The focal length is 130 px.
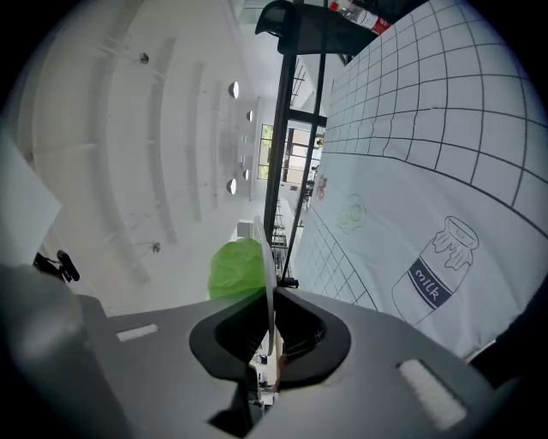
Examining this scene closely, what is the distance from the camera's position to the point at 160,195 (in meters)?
2.420

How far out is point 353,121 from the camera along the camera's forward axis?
1.109 ft

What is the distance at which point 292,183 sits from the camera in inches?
234.37

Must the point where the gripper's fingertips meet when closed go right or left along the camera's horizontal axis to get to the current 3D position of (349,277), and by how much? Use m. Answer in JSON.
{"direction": "right", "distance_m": 0.223}

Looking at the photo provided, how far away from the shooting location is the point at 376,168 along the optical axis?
0.863 ft

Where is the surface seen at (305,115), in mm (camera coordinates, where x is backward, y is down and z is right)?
(-606, -607, 170)

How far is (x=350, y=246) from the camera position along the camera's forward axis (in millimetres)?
352

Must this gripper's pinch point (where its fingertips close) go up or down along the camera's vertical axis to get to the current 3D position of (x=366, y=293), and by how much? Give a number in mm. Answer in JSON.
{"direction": "down", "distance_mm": 120}

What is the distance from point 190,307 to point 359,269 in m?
0.368

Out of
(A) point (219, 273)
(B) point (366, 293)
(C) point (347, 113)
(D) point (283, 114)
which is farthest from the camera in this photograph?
(D) point (283, 114)

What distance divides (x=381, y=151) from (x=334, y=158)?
0.870 feet

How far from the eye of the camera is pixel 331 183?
50.4 cm

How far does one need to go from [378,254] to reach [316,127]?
2.427ft

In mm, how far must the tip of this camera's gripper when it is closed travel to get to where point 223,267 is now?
42

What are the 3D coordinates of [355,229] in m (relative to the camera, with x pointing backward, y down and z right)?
(-0.337, 0.021, 0.230)

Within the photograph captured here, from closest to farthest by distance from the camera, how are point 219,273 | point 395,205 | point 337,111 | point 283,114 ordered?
point 219,273 → point 395,205 → point 337,111 → point 283,114

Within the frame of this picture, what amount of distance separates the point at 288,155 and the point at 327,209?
19.546 ft

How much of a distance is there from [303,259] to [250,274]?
715mm

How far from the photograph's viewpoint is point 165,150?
2.267 meters

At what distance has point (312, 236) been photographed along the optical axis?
2.182 feet

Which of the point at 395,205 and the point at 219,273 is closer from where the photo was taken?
the point at 219,273

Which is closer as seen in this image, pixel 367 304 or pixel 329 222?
pixel 367 304

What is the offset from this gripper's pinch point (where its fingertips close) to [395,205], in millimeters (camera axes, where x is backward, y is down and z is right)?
(-104, -88, 254)

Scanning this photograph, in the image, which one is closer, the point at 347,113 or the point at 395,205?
the point at 395,205

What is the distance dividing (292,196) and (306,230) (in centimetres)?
547.9

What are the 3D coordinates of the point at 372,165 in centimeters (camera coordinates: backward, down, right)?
(-27.4, -14.6, 25.2)

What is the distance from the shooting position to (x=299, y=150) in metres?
5.531
